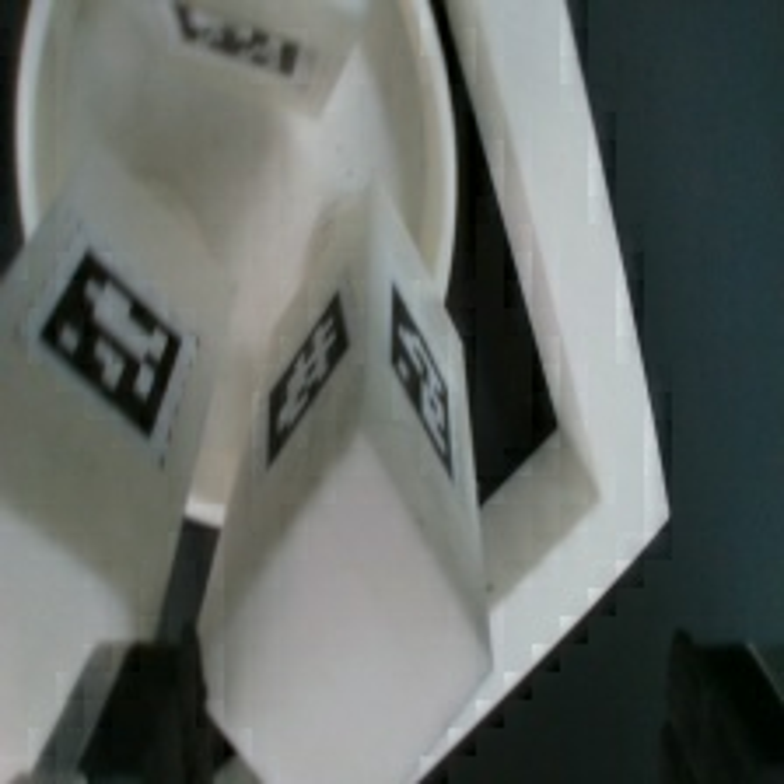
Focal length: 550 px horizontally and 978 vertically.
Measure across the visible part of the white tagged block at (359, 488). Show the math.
Physical size ≈ 4.6 cm
Opposite edges: (239, 488), (474, 488)
Apparent size = 474 − 239 = 235 px
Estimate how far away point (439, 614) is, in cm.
8.9
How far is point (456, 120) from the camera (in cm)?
16.6
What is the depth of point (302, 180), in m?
0.153
